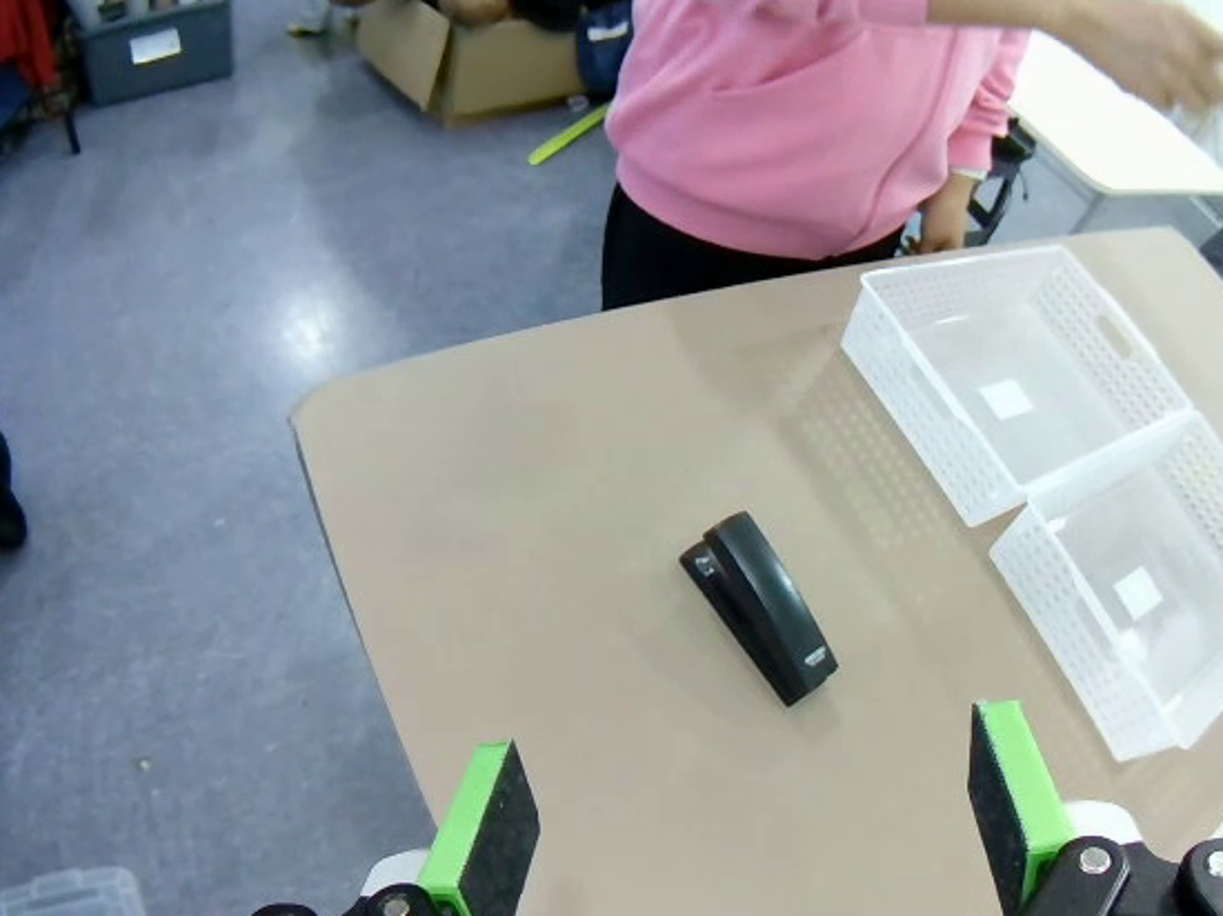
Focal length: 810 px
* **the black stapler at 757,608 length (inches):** 4.5
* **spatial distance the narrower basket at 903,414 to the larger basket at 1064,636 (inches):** 8.3
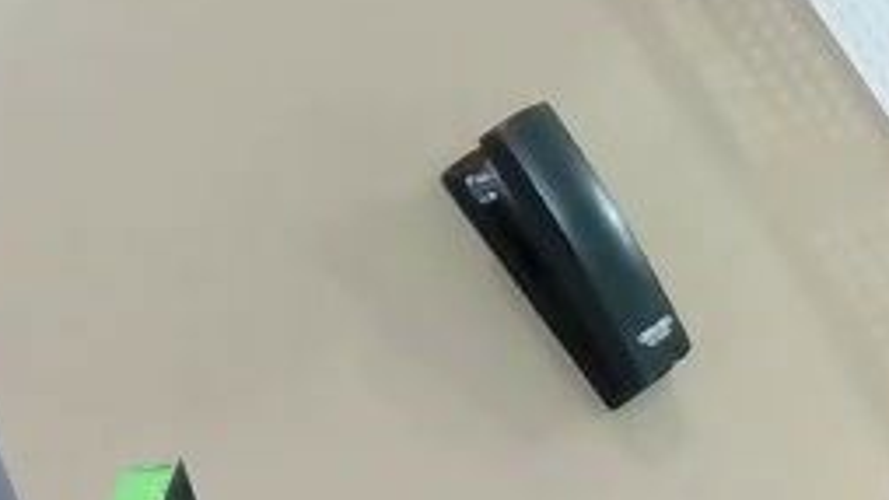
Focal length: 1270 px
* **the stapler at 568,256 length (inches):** 4.4
